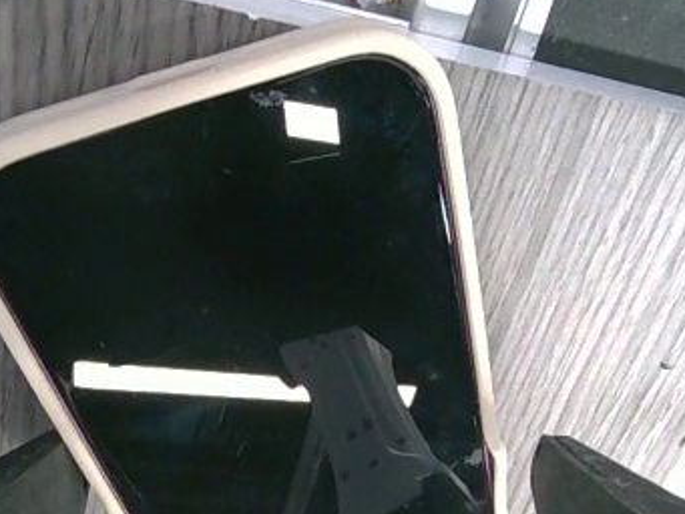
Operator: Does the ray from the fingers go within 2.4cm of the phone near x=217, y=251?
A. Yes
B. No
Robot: B.
